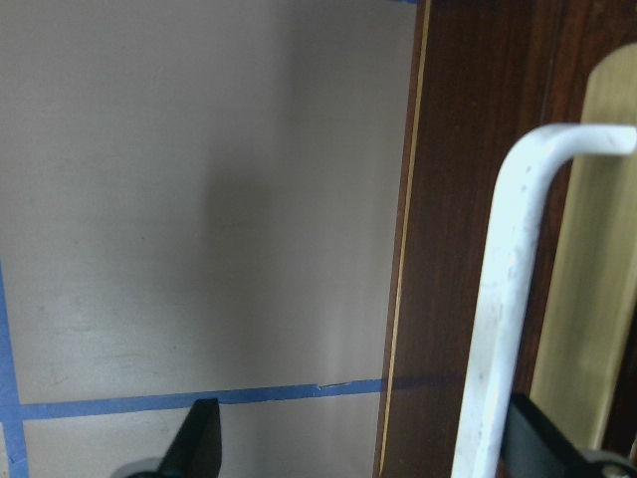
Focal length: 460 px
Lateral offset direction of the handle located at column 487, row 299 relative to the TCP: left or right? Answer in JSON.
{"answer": "right"}
